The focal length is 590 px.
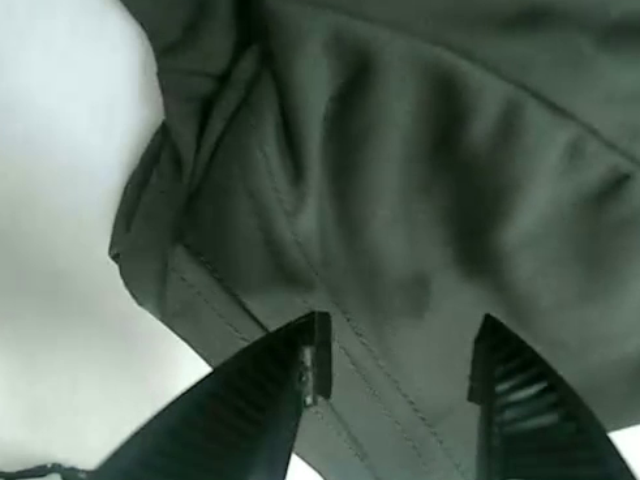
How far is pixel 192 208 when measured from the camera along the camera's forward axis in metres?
0.137

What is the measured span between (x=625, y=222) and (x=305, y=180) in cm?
7.4

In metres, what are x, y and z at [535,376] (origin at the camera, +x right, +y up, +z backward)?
(0.039, -0.025, -0.104)

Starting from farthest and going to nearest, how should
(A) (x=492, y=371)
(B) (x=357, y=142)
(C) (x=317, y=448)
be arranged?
(C) (x=317, y=448) > (B) (x=357, y=142) > (A) (x=492, y=371)

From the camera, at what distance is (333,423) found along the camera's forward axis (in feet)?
0.510

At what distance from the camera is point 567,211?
0.132 metres

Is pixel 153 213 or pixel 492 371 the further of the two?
pixel 153 213

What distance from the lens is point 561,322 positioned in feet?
0.458

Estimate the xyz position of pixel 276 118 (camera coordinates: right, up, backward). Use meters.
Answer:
(-0.009, 0.026, -0.128)

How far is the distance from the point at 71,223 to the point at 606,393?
138 mm

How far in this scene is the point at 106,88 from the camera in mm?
129

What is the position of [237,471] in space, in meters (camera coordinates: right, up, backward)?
(-0.012, -0.034, -0.087)

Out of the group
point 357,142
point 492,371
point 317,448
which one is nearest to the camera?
point 492,371

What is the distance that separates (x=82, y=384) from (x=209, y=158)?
7.0 centimetres

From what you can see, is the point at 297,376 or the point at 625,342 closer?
the point at 297,376

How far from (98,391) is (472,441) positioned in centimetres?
9.9

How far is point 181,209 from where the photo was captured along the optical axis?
0.449 ft

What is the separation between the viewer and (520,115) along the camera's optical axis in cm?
12.4

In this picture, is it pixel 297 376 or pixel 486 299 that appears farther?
pixel 486 299

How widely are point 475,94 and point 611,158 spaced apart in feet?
0.113

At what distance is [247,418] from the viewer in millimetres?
99

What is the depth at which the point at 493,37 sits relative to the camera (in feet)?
0.396

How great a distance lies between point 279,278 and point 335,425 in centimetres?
4.5
